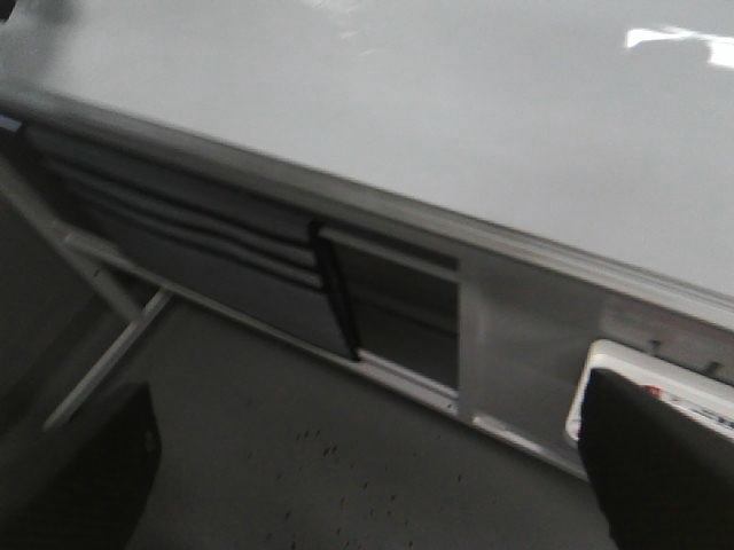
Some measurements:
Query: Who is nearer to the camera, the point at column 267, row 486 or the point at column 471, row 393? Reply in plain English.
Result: The point at column 471, row 393, by the look of it.
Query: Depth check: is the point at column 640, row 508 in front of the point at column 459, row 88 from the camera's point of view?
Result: Yep
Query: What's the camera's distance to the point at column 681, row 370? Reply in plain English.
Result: 42 cm or so.
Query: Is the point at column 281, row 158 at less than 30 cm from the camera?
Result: Nope
